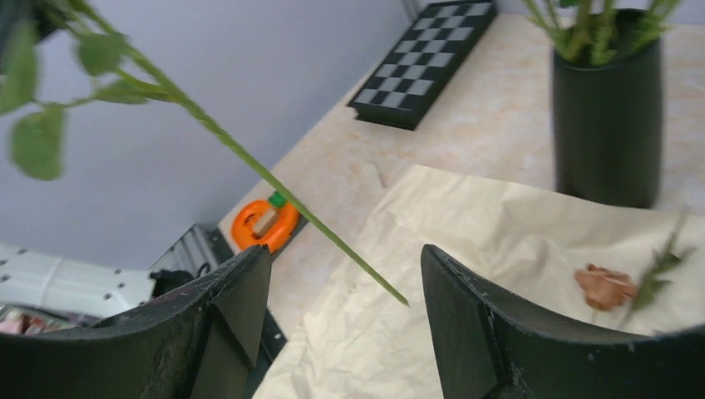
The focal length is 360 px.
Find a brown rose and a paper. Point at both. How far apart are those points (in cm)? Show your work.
Brown rose: at (608, 287), depth: about 33.0 cm
Paper: at (525, 233), depth: about 41.4 cm
Gap across the image: about 5.7 cm
Depth gap = 41.4 - 33.0 = 8.4 cm
Total distance = sqrt(gap across the image^2 + depth gap^2) = sqrt(5.7^2 + 8.4^2) = 10.2 cm
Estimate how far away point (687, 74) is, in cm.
45.2
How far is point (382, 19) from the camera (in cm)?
85.3
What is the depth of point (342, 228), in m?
0.590
